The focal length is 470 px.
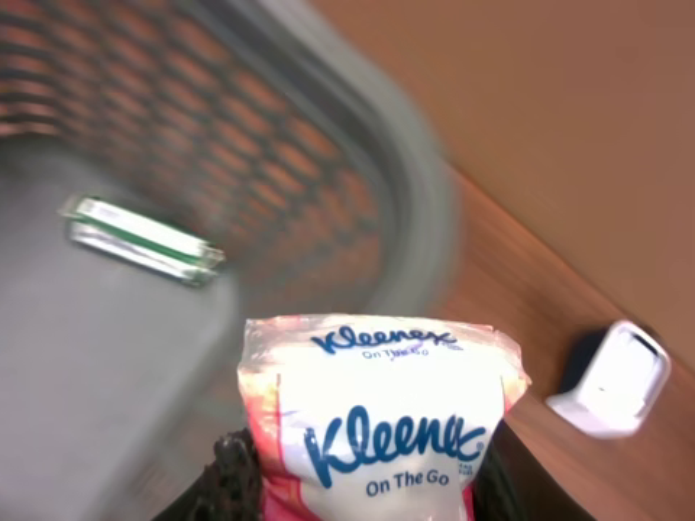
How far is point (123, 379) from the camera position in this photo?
0.357m

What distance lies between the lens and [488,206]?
0.603m

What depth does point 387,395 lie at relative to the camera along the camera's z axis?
72mm

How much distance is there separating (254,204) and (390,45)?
0.989 feet

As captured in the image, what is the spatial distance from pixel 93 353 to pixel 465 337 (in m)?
0.347

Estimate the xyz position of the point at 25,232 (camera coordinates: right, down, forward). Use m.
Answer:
(-0.234, -0.021, 0.357)

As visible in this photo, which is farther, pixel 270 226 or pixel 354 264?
pixel 270 226

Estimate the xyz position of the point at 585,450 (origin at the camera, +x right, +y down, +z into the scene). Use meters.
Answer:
(0.297, 0.237, 0.561)

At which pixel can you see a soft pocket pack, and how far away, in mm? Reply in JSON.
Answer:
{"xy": [374, 418], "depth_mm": 71}

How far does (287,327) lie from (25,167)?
36.7cm

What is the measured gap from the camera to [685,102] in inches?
15.33

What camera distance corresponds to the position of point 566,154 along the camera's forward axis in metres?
0.500

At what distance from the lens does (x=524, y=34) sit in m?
0.421

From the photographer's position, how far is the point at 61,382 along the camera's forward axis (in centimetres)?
34.4

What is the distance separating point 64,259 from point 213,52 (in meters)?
0.225

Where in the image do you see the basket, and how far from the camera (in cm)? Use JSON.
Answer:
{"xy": [407, 217], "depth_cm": 21.0}

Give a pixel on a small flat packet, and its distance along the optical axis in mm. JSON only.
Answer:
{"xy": [144, 240], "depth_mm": 360}

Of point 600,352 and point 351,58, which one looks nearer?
point 351,58

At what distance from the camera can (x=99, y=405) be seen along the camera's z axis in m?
0.348

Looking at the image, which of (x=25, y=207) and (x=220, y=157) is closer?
(x=220, y=157)

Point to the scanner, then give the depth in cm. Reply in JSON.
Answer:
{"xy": [613, 379], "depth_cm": 51.5}
